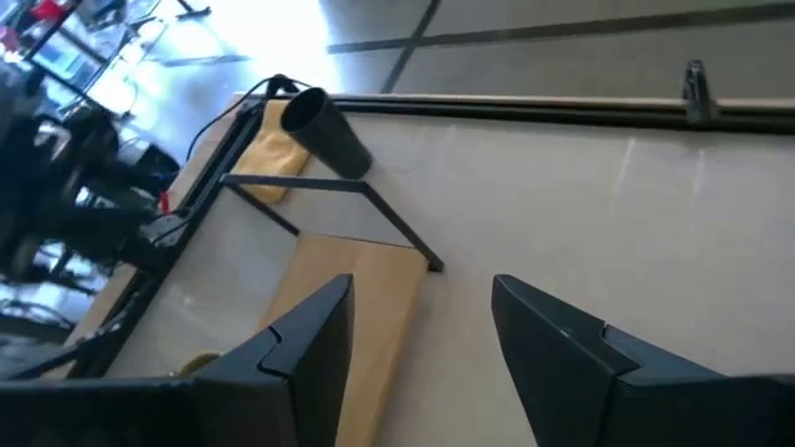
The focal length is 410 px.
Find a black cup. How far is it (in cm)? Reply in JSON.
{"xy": [316, 124], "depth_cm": 50.7}
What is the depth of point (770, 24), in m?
1.375
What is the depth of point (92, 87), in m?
4.002
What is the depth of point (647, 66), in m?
1.520
